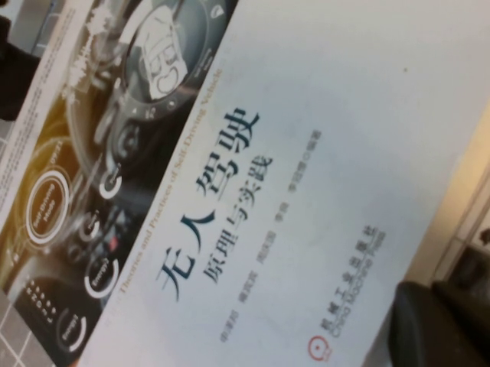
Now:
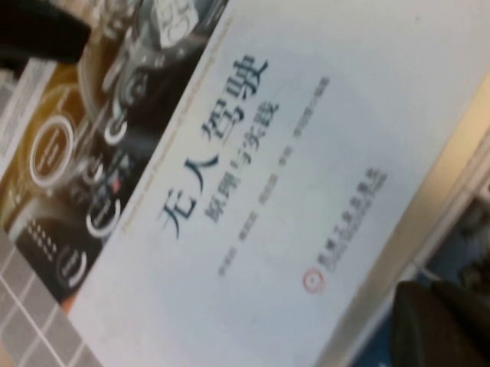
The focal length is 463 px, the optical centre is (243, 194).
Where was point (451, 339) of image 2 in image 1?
on the gripper
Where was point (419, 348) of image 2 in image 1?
on the gripper
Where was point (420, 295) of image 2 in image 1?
on the gripper
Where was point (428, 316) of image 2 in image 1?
on the gripper
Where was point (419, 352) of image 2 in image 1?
on the gripper
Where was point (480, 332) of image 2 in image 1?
on the gripper
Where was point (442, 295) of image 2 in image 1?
on the gripper
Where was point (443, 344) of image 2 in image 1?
on the gripper
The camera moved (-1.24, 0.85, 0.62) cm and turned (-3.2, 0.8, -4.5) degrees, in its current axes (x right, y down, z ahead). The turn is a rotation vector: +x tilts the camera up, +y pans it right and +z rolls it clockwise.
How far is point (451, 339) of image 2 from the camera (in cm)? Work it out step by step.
In image 1: it moves with the camera, so can't triangulate
Depth ≈ 8.7 cm
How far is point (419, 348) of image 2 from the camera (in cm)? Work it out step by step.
In image 1: it moves with the camera, so can't triangulate
Depth ≈ 8.8 cm
